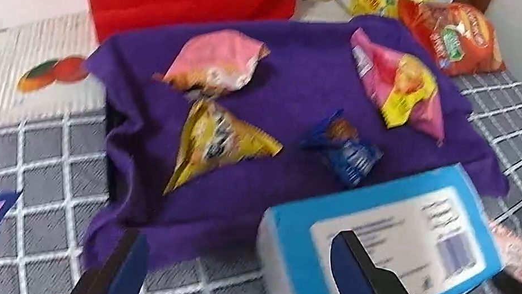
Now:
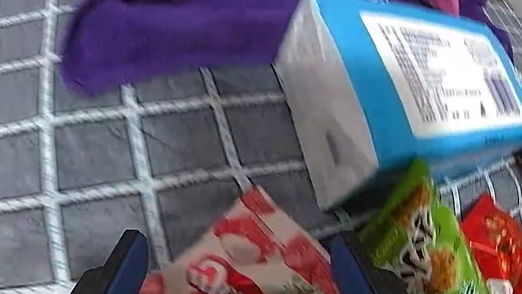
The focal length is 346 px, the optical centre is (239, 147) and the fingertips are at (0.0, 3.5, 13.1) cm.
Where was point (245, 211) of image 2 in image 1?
out of view
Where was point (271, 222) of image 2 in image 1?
out of view
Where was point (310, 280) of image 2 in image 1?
out of view
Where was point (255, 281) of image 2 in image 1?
out of view
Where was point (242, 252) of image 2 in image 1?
out of view
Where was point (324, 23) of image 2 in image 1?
[280, 244]
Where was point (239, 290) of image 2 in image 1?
out of view
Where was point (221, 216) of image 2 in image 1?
out of view
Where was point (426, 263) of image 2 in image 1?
out of view
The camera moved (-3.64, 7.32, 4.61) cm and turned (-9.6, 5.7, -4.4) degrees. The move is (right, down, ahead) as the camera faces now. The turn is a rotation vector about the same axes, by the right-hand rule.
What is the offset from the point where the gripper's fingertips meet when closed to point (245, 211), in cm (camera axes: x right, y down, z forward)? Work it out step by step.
In image 1: out of view, so can't triangulate
Depth ~ 14.0 cm
Right of the camera = (x - centre x) * depth / focal length = (245 - 239) * 14.0 / 346 = 0.2 cm
Down from the camera = (y - centre y) * depth / focal length = (211 - 147) * 14.0 / 346 = 2.6 cm
From the fingertips = (right, down, depth) - fingertips = (0.2, 2.6, 14.0) - (0.0, 3.5, 13.1) = (0.2, -0.9, 0.9) cm
Would closing now pinch that exact spot? maybe
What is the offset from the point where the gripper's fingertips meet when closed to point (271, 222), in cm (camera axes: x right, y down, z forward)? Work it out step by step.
In image 1: out of view, so can't triangulate
Depth ~ 13.7 cm
Right of the camera = (x - centre x) * depth / focal length = (271 - 239) * 13.7 / 346 = 1.3 cm
Down from the camera = (y - centre y) * depth / focal length = (222 - 147) * 13.7 / 346 = 3.0 cm
From the fingertips = (right, down, depth) - fingertips = (1.3, 3.0, 13.7) - (0.0, 3.5, 13.1) = (1.3, -0.5, 0.6) cm
Would closing now pinch that exact spot? maybe
